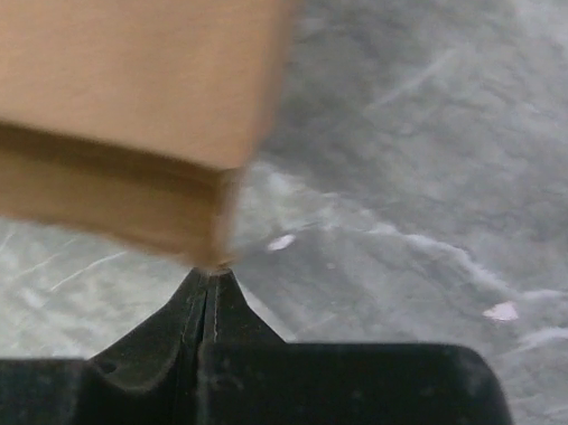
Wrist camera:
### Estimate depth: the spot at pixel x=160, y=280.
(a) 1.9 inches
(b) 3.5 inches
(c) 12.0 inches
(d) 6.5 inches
d

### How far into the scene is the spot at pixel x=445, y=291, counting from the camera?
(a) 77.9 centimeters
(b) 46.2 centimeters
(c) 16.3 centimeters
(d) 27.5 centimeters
c

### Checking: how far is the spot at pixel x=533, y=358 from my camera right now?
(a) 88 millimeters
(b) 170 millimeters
b

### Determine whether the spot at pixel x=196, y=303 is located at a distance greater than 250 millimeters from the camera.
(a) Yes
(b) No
b

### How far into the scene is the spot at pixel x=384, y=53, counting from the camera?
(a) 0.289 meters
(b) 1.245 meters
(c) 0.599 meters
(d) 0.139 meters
d

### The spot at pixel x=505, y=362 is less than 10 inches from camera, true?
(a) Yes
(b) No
a

